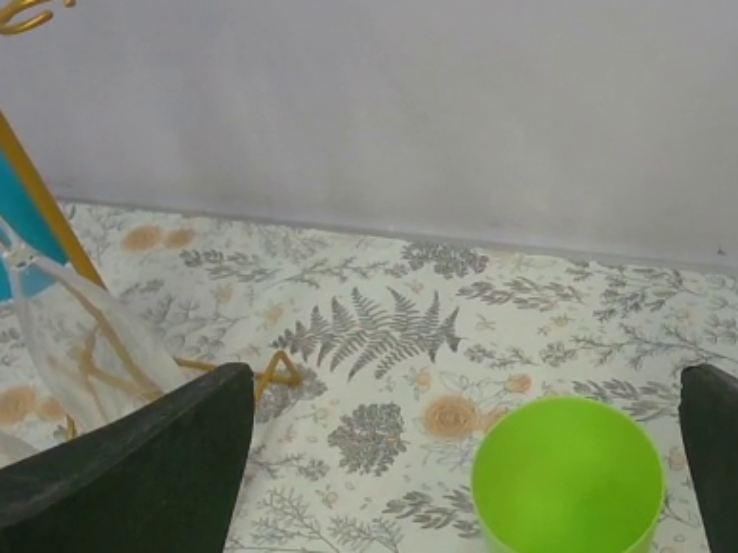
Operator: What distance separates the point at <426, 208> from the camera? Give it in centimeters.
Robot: Roughly 68.6 cm.
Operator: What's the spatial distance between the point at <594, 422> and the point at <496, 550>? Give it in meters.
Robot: Roughly 0.078 m.
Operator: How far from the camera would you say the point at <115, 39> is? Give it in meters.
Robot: Roughly 0.675 m.
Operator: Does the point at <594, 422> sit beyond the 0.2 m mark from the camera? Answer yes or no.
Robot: Yes.
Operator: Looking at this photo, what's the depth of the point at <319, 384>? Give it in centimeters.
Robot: Roughly 59.1 cm.
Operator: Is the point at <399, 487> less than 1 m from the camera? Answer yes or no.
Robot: Yes.
